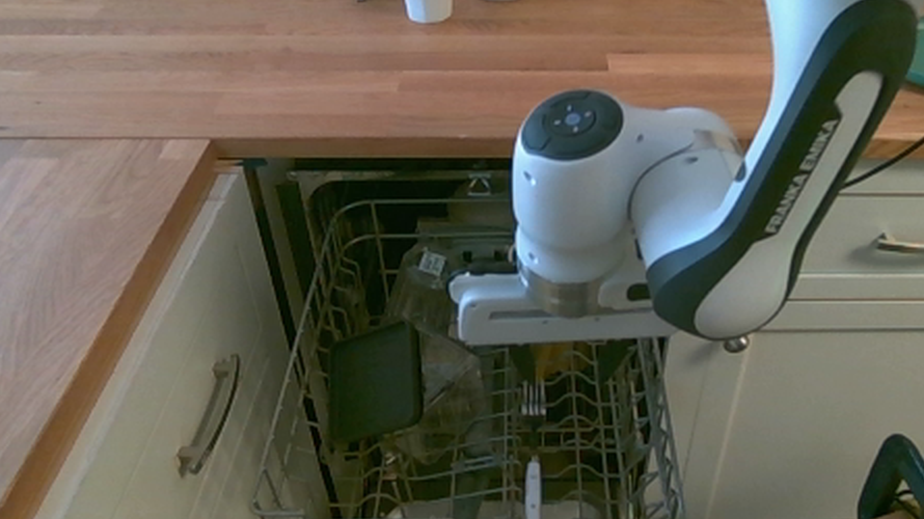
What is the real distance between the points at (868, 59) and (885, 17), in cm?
2.4
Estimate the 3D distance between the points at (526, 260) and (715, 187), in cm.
15.7
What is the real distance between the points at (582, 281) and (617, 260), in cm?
3.3
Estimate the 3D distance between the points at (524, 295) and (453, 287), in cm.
6.2
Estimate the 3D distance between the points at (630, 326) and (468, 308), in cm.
14.2
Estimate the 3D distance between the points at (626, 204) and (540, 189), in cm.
7.0
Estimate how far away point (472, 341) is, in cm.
72.5
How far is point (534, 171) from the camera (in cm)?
55.1
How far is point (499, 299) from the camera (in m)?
0.68
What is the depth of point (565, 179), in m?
0.54
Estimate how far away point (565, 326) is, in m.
0.71
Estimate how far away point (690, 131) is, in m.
0.58
